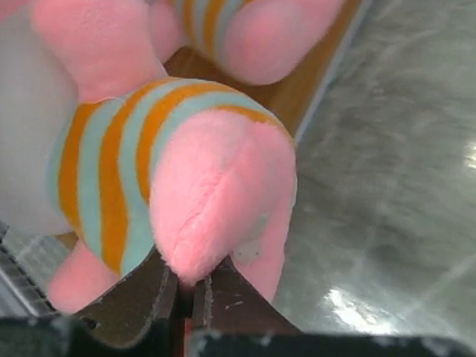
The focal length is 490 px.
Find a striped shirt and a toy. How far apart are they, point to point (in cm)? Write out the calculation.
Striped shirt: at (111, 144), depth: about 14.8 cm
Toy: at (64, 126), depth: about 16.8 cm
Gap across the image: about 2.2 cm
Depth gap = 16.8 - 14.8 = 2.0 cm
Straight-line distance = sqrt(gap across the image^2 + depth gap^2) = sqrt(2.2^2 + 2.0^2) = 3.0 cm
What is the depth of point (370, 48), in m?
0.289
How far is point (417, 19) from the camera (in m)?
0.276
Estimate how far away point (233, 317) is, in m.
0.081
